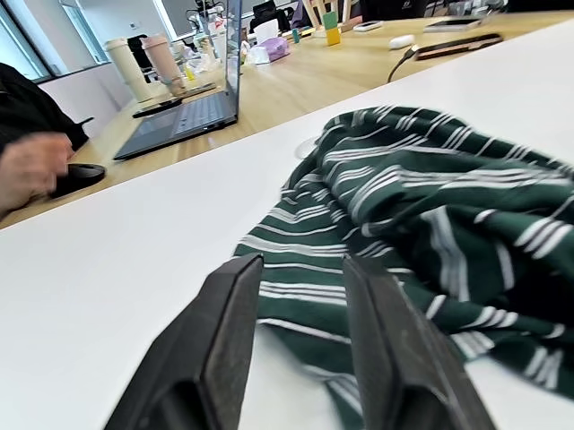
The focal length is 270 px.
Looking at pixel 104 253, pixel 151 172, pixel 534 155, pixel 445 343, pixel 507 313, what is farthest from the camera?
pixel 151 172

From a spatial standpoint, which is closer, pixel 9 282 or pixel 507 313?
pixel 507 313

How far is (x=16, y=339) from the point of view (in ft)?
0.638

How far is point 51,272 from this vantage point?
9.82 inches

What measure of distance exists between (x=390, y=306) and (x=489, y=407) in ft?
0.252

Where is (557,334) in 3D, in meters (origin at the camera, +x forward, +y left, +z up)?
(0.107, -0.106, -0.040)

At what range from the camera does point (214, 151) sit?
0.377m

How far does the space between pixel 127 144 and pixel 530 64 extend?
2.170 feet

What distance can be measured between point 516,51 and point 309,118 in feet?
0.962

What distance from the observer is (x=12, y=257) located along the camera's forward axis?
0.973 ft

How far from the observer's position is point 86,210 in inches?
13.30

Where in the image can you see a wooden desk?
(296, 75)

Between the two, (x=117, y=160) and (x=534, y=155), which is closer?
(x=534, y=155)

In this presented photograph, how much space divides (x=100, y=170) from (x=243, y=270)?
1.620 feet

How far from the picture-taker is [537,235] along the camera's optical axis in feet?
0.354

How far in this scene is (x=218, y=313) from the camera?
0.064 m

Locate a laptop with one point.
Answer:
[193,111]

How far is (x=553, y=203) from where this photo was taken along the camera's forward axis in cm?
11.9

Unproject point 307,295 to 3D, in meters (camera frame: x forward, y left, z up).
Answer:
(0.142, -0.008, -0.032)
